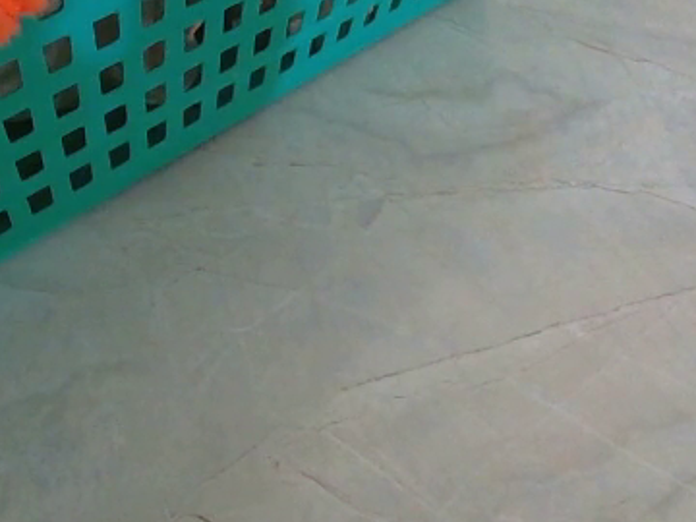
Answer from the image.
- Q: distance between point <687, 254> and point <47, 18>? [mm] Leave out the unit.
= 160
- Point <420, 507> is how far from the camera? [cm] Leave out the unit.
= 15.3
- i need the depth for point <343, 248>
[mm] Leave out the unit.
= 192
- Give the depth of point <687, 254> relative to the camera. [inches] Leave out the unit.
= 7.7
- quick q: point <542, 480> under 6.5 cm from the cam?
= nope
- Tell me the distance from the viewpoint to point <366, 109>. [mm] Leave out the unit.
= 223
